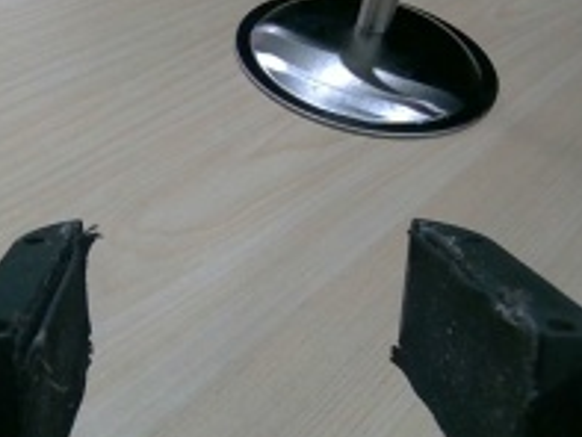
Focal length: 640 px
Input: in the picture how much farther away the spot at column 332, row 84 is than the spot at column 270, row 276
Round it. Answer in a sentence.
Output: That's about 0.09 meters.
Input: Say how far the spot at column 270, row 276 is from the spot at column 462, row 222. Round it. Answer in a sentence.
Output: My estimate is 0.09 meters.
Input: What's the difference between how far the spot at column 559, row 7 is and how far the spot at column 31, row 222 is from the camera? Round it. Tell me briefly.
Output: By about 0.23 meters.
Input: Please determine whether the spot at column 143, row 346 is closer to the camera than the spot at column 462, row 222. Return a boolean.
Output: true
